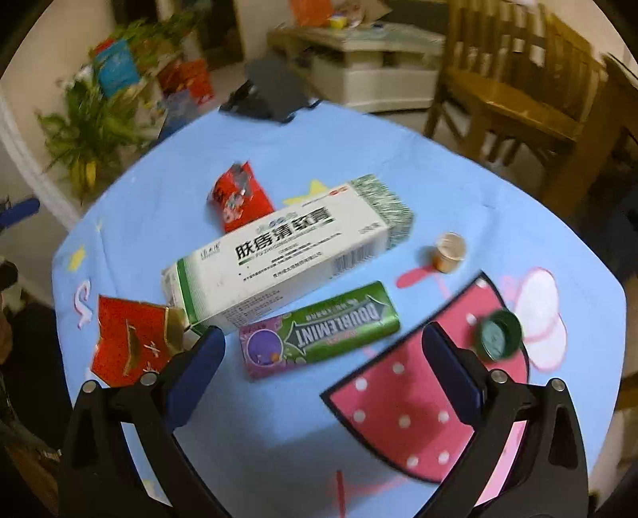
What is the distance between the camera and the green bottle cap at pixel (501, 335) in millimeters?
Roughly 114 mm
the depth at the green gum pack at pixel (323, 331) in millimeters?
Roughly 121 mm
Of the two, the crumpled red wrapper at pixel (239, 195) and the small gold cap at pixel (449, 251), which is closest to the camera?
The small gold cap
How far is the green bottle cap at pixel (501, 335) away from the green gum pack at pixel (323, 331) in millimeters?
Roughly 108 mm
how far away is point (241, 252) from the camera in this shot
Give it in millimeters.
Roughly 133 mm
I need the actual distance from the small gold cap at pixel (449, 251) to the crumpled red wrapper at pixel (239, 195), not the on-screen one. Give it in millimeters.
Roughly 148 mm
